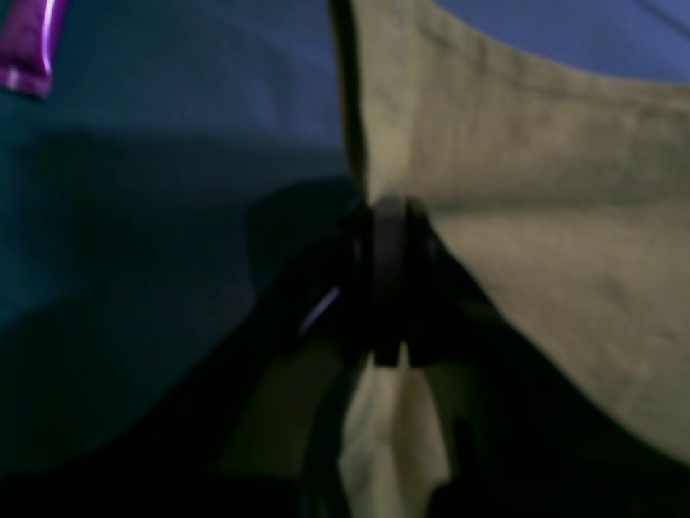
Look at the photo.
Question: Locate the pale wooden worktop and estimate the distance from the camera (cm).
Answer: I can't answer that: there isn't a pale wooden worktop in the photo.

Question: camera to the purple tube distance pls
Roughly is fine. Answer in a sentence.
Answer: The distance between the lens and the purple tube is 15 cm.

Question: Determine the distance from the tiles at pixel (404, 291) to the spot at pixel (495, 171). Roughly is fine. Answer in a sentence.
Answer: I can't spot any tiles.

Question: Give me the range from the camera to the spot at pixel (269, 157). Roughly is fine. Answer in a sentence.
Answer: The image puts the spot at pixel (269, 157) at a depth of 16 cm.

